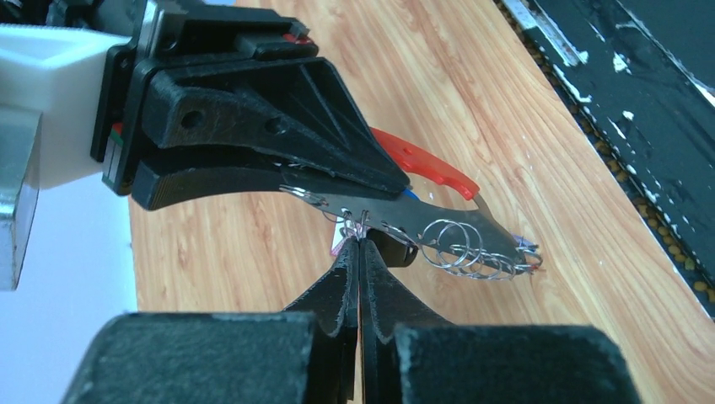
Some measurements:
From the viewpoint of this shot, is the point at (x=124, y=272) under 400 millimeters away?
no
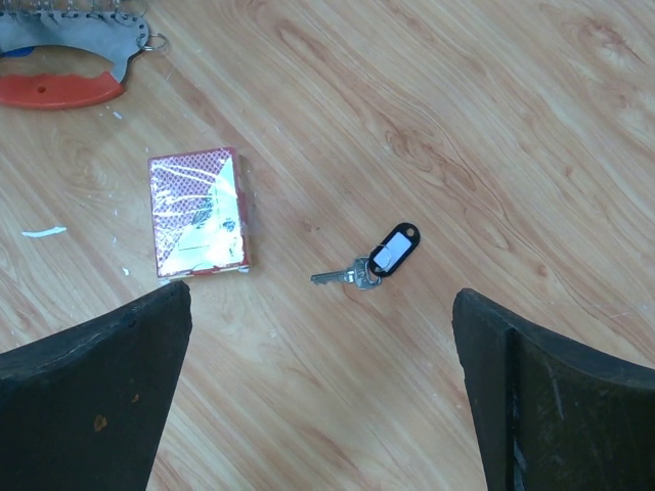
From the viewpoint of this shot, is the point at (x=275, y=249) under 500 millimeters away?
yes
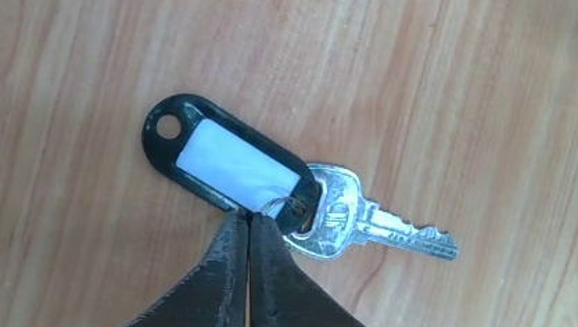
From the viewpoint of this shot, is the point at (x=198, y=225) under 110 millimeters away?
no
